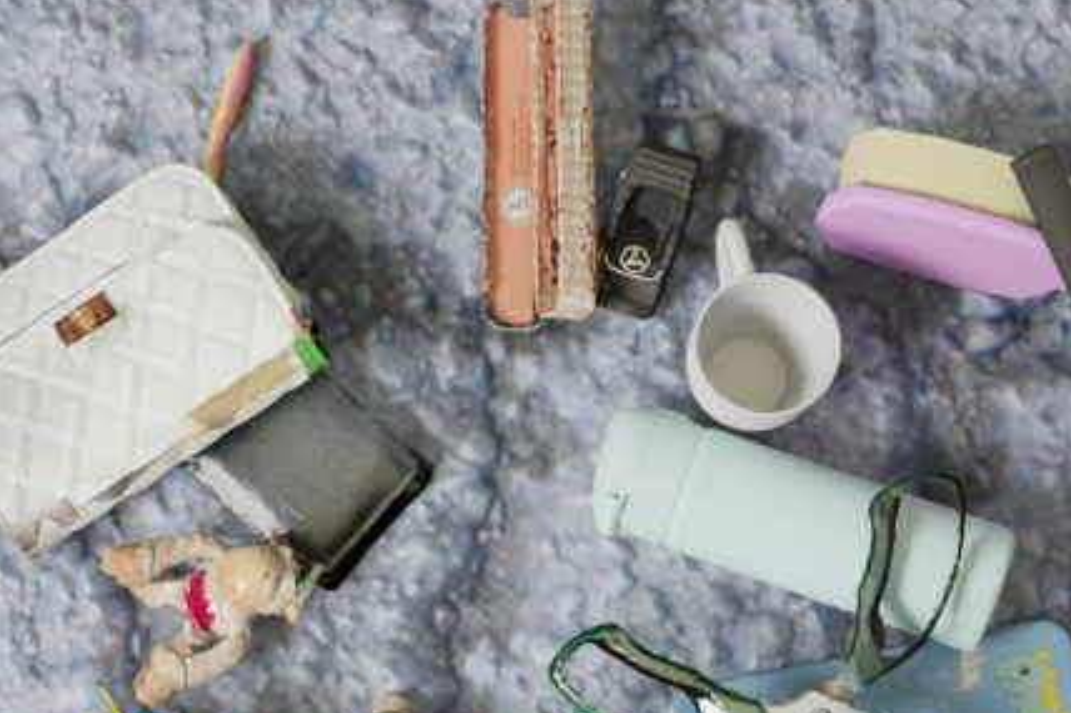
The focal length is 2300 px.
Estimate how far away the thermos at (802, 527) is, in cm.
115.3
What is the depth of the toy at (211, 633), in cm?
116.6
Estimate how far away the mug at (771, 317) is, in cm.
116.2
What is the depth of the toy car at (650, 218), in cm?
118.7
